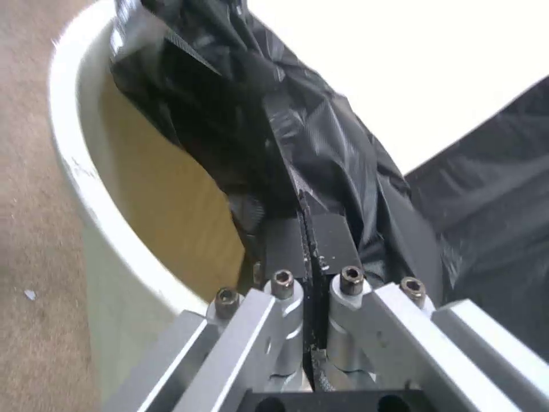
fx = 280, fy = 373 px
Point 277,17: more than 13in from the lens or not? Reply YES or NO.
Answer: YES
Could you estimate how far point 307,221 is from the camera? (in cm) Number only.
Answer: 11.9
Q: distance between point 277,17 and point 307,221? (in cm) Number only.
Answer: 57.7
